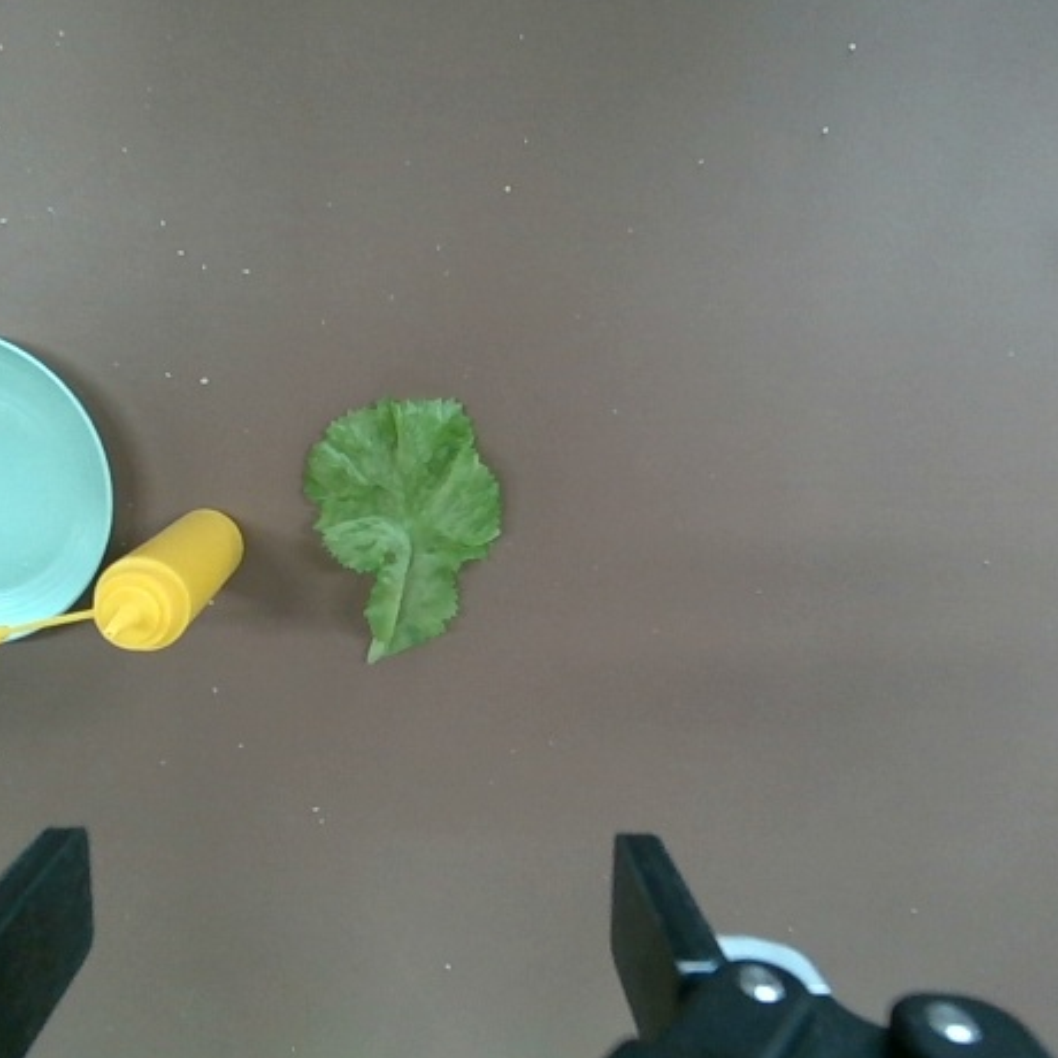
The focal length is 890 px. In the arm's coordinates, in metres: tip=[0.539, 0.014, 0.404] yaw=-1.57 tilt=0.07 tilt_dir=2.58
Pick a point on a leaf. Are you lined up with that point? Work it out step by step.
Leaf: at (401, 486)
Going straight down, the gripper lands at: (418, 518)
Gap right in the image ≈ -0.010 m
Gap up in the image ≈ 0.020 m
Image right, in the arm's axes = (cos(yaw), sin(yaw)) = (cos(-1.57), sin(-1.57)) = (0.001, -1.000)
Image up, in the arm's axes = (-sin(yaw), cos(yaw)) = (1.000, 0.001)
Move = gap right * image right + gap up * image up = -0.010 * (0.001, -1.000) + 0.020 * (1.000, 0.001) = (0.020, 0.010) m
Target = tip + move = (0.539, 0.014) + (0.020, 0.010) = (0.559, 0.024) m
Distance to move = sqrt(0.020^2 + 0.010^2) = 0.022 m
Lined up (within 0.02 m)? 0.022 >= 0.02, so no
